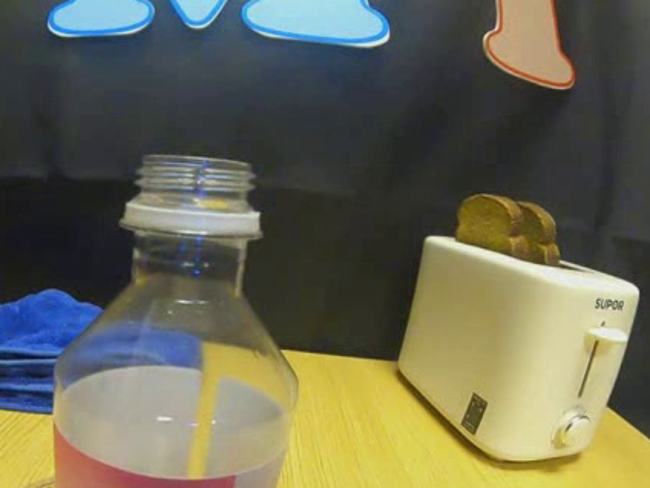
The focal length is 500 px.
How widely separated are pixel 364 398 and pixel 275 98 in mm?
339

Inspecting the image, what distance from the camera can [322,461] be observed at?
0.308 meters

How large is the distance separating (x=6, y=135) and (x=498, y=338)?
0.524 metres

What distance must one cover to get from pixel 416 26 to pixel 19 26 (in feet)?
1.438

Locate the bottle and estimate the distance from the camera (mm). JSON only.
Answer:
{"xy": [170, 436], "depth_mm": 87}

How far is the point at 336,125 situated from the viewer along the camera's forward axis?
500 millimetres

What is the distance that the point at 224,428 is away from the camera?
0.093 m

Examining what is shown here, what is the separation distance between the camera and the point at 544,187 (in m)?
0.554

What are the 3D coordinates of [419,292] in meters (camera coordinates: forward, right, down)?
(0.497, 0.098, 0.052)

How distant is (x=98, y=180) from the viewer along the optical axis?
465 mm

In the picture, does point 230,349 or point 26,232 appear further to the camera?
point 26,232

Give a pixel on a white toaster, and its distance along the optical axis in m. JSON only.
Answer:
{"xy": [515, 346], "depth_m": 0.336}

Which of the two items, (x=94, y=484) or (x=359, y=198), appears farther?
(x=359, y=198)

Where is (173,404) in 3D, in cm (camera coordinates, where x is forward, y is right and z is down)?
(9.0, -2.9, 3.7)

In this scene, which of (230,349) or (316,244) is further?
(316,244)

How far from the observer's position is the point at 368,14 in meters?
0.491

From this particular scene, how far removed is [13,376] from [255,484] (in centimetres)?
28.0

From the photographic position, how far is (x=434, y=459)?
1.091 feet

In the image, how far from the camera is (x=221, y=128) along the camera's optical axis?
479 millimetres
